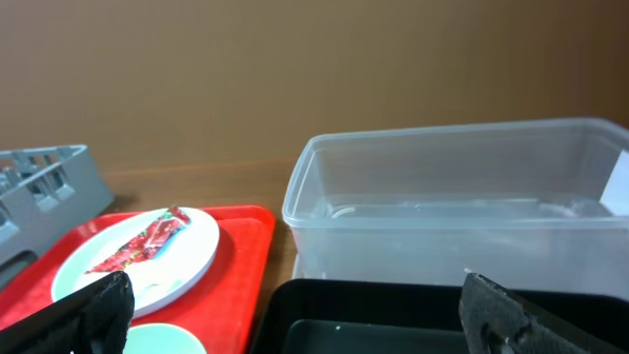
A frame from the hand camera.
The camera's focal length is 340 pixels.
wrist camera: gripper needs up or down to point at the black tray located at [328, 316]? Down
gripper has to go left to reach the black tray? Nope
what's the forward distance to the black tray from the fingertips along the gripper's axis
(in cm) 14.3 centimetres
